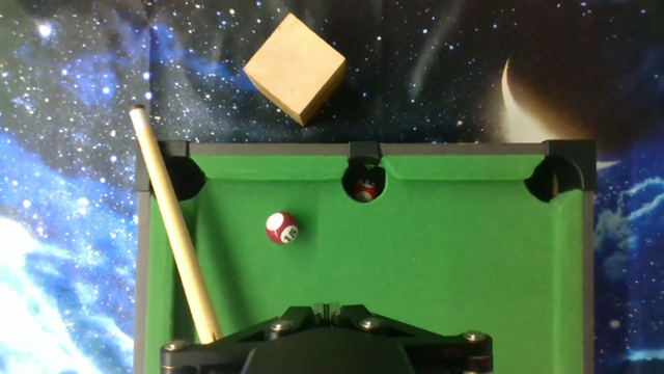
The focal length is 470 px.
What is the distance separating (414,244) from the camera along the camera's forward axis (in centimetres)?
36.4

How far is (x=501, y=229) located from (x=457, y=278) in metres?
0.05

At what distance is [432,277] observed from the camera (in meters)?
0.36

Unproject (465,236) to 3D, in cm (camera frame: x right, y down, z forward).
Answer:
(10.1, 4.2, 36.4)

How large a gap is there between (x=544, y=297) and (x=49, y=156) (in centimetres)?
43.3

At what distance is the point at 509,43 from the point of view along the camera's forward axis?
423 mm

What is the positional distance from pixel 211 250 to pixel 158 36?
203 mm

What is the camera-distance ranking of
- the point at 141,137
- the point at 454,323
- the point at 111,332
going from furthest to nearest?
the point at 111,332, the point at 454,323, the point at 141,137

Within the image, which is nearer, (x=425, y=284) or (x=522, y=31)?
(x=425, y=284)

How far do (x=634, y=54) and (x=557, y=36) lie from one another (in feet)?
0.24

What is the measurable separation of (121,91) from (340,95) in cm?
19.6

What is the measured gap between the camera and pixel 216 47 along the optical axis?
424 millimetres

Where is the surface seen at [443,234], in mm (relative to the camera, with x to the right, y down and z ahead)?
(84, 40, 364)

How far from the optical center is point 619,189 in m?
0.42

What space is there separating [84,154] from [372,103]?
0.853 feet

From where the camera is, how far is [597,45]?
425 millimetres

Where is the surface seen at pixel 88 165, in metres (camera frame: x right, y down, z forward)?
(-0.218, -0.015, 0.417)

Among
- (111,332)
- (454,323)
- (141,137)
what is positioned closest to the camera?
(141,137)

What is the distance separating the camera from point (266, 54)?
0.36 metres

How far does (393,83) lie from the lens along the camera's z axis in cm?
42.0

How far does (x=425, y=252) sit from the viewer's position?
363 millimetres

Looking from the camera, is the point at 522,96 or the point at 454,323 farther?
the point at 522,96
